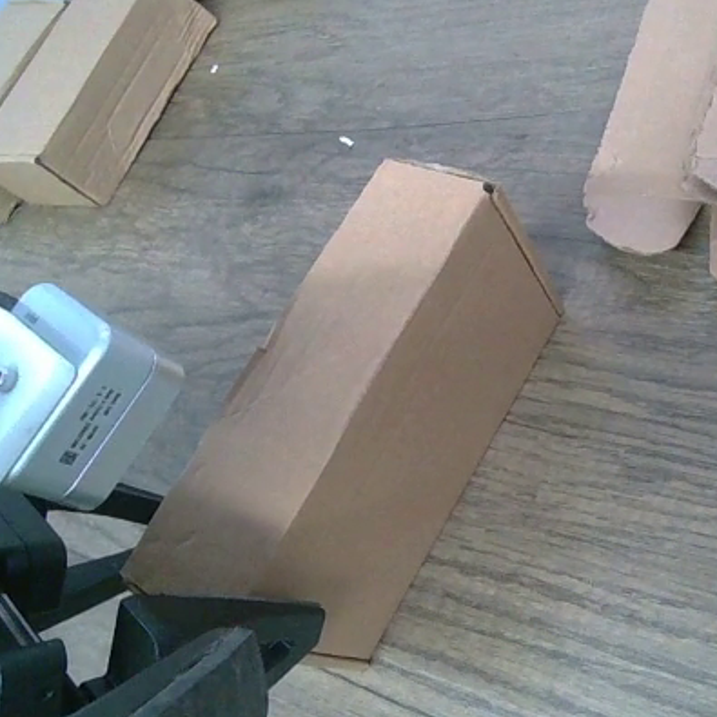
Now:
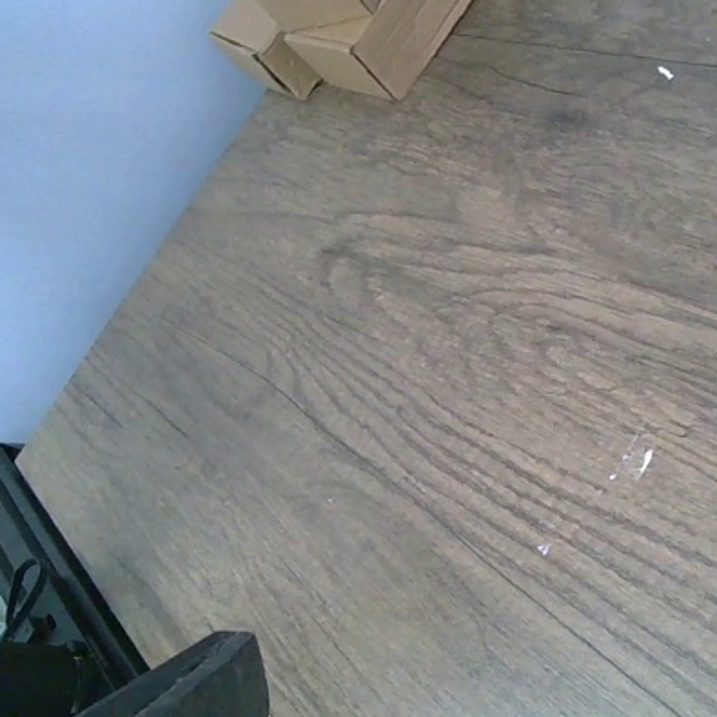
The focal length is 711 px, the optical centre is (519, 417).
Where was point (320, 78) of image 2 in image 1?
[18, 199]
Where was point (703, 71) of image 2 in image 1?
[377, 134]
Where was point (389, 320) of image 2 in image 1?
hidden
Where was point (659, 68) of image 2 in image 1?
[341, 138]
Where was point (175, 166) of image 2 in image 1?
out of view
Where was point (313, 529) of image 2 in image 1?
hidden
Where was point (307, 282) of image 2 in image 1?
hidden
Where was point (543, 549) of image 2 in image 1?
hidden
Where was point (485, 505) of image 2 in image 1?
hidden
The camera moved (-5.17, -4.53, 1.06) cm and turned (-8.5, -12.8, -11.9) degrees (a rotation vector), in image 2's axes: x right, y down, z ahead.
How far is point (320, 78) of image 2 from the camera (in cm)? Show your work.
Same point in image 1: (18, 199)
Lens distortion: too large to triangulate
Depth by eye ≈ 57.8 cm
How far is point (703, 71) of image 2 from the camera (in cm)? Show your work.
Same point in image 1: (377, 134)
Lens distortion: small
Corrected for the turn = (377, 134) rotated by (8.5, 12.8, 11.9) degrees = (609, -1)
Shift in x = 609 - 703 = -94 px
Pixels from centre = 609 - 519 = 90 px
Depth = (focal length * move right - pixels from centre * move ahead) / shift = (711 * (-5.17) - 90 * 1.06) / (-94) = (-3675.87 - 95.4) / (-94) = -3771.27 / (-94) = 40.1 cm
